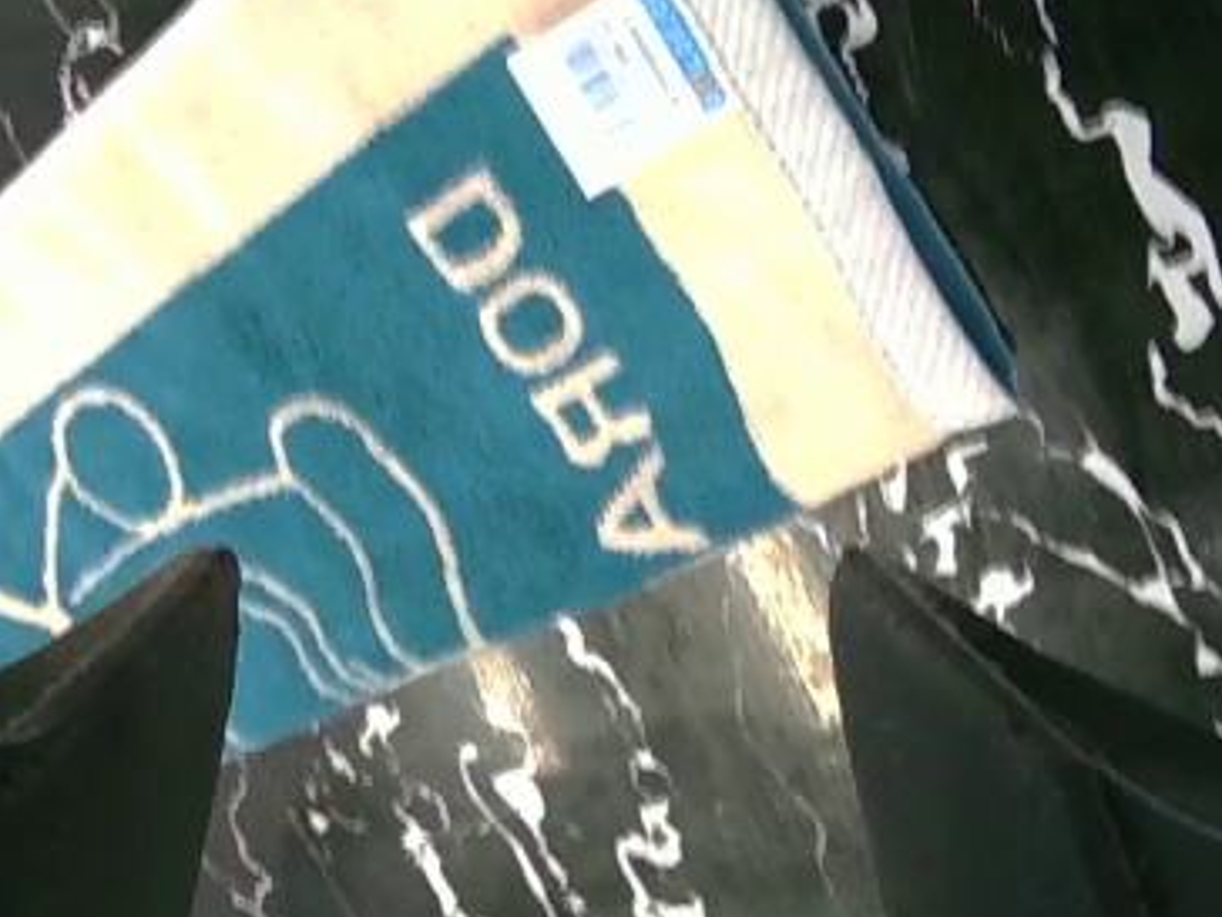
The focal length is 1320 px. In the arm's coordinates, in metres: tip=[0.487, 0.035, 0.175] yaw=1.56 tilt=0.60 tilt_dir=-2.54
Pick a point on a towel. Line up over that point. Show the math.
Towel: pixel (485, 267)
Going straight down, the gripper lands at: (802, 240)
Gap right in the image ≈ -0.074 m
Gap up in the image ≈ -0.013 m
Image right, in the arm's axes = (cos(yaw), sin(yaw)) = (cos(1.56), sin(1.56)) = (0.011, 1.000)
Image up, in the arm's axes = (-sin(yaw), cos(yaw)) = (-1.000, 0.011)
Move = gap right * image right + gap up * image up = -0.074 * (0.011, 1.000) + (-0.013) * (-1.000, 0.011) = (0.012, -0.074) m
New position = tip + move = (0.487, 0.035) + (0.012, -0.074) = (0.499, -0.039) m
Length of the move = sqrt(0.012^2 + (-0.074)^2) = 0.075 m
Already lined up (within 0.02 m)? 0.075 >= 0.02, so no
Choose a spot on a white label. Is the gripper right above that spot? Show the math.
White label: pixel (619, 82)
Going straight down, the gripper lands at: (802, 240)
Gap right in the image ≈ -0.040 m
Gap up in the image ≈ 0.032 m
Image right, in the arm's axes = (cos(yaw), sin(yaw)) = (cos(1.56), sin(1.56)) = (0.011, 1.000)
Image up, in the arm's axes = (-sin(yaw), cos(yaw)) = (-1.000, 0.011)
Move = gap right * image right + gap up * image up = -0.040 * (0.011, 1.000) + 0.032 * (-1.000, 0.011) = (-0.032, -0.040) m
New position = tip + move = (0.487, 0.035) + (-0.032, -0.040) = (0.455, -0.005) m
Length of the move = sqrt((-0.032)^2 + (-0.040)^2) = 0.051 m
Lined up (within 0.02 m)? 0.051 >= 0.02, so no
